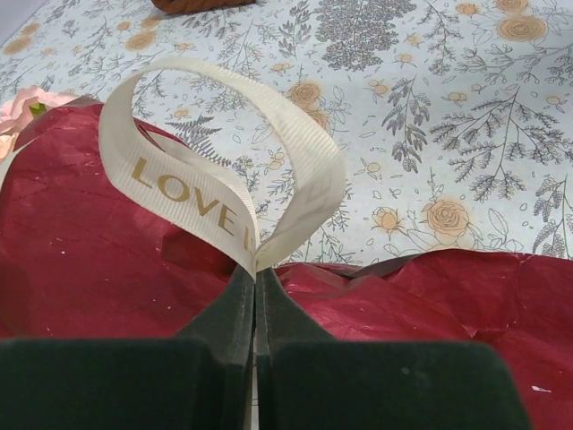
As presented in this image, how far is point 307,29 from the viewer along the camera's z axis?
1.357 feet

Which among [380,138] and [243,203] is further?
[380,138]

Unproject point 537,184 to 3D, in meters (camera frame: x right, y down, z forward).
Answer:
(0.169, -0.020, 0.267)

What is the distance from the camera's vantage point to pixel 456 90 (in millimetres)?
328

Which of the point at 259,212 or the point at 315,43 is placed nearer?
the point at 259,212

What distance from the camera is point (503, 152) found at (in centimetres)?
28.6

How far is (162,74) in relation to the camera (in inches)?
16.19

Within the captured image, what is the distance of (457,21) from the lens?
1.248 ft

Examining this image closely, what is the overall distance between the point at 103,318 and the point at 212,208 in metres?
0.087

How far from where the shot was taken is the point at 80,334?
0.162 m

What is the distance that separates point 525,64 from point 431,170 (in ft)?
0.460

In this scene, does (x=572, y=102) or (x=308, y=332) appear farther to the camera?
(x=572, y=102)

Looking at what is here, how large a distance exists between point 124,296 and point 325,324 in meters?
0.088

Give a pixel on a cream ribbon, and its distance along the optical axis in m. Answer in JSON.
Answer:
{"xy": [196, 193], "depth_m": 0.116}

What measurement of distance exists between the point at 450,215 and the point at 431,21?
0.228 m

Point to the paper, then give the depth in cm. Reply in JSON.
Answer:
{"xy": [89, 251], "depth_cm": 16.3}

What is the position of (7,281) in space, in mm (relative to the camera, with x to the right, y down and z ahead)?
(-122, 29, 160)

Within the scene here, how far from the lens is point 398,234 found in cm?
26.2

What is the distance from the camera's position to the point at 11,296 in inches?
6.32
